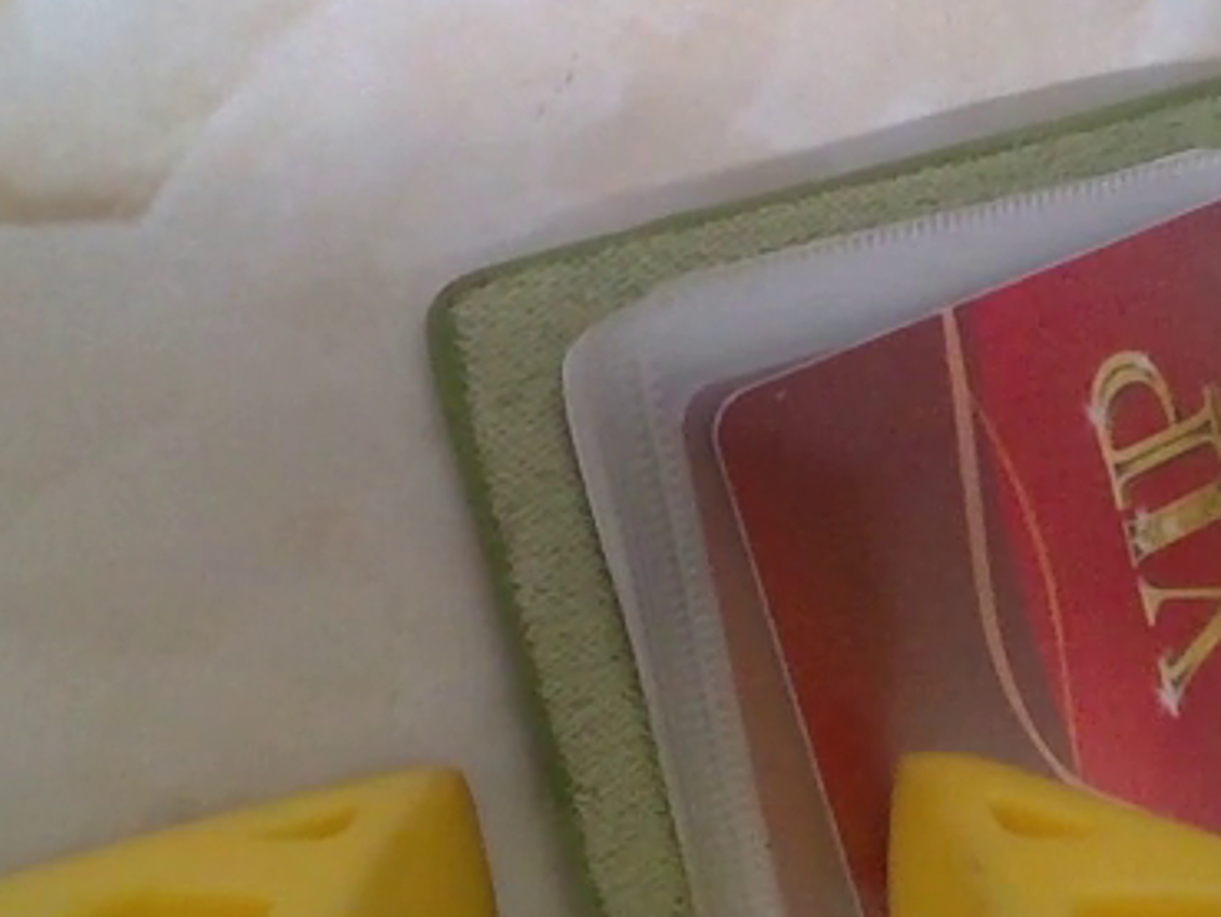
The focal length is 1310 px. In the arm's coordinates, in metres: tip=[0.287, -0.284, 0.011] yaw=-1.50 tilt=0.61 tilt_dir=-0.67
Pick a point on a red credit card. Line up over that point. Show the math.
Red credit card: pixel (1077, 494)
Where the gripper would land: (667, 814)
Error right in the picture ≈ 0.032 m
Error up in the picture ≈ 0.023 m
Picture right, in the arm's axes = (cos(yaw), sin(yaw)) = (cos(-1.50), sin(-1.50)) = (0.071, -0.997)
Picture up, in the arm's axes = (-sin(yaw), cos(yaw)) = (0.997, 0.071)
Move = error right · picture right + error up · picture up = 0.032 · (0.071, -0.997) + 0.023 · (0.997, 0.071) = (0.025, -0.030) m
Target = tip + move = (0.287, -0.284) + (0.025, -0.030) = (0.312, -0.314) m
Length of the move = √(0.025² + (-0.030)²) = 0.039 m
Lined up to begin with (within 0.02 m)? 0.039 ≥ 0.02, so no
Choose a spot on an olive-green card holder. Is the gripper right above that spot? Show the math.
Olive-green card holder: pixel (507, 494)
Where the gripper would land: (667, 814)
Error right in the picture ≈ -0.010 m
Error up in the picture ≈ 0.023 m
Picture right, in the arm's axes = (cos(yaw), sin(yaw)) = (cos(-1.50), sin(-1.50)) = (0.071, -0.997)
Picture up, in the arm's axes = (-sin(yaw), cos(yaw)) = (0.997, 0.071)
Move = error right · picture right + error up · picture up = -0.010 · (0.071, -0.997) + 0.023 · (0.997, 0.071) = (0.022, 0.012) m
Target = tip + move = (0.287, -0.284) + (0.022, 0.012) = (0.309, -0.272) m
Length of the move = √(0.022² + 0.012²) = 0.025 m
Lined up (within 0.02 m)? 0.025 ≥ 0.02, so no
